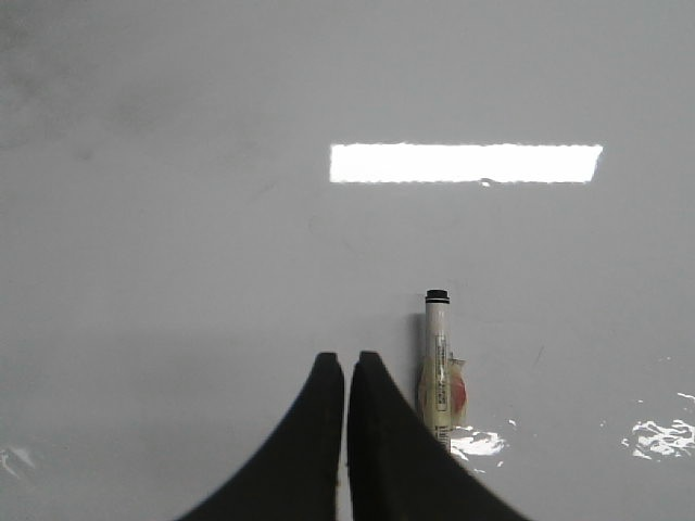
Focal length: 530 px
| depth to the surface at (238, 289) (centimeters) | 35.8 |
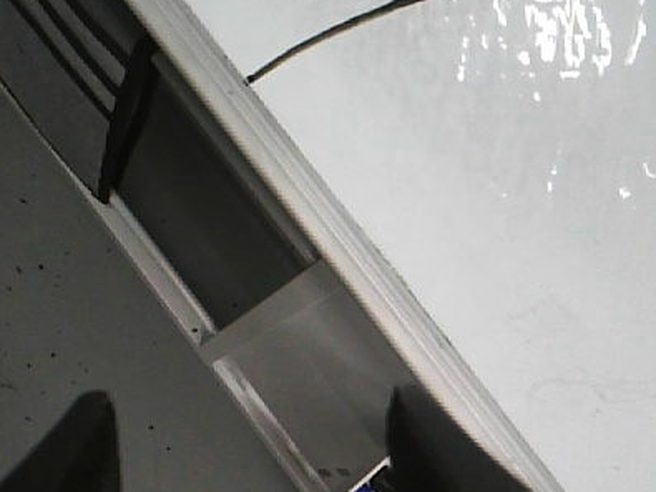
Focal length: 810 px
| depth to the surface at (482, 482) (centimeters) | 8.8 |
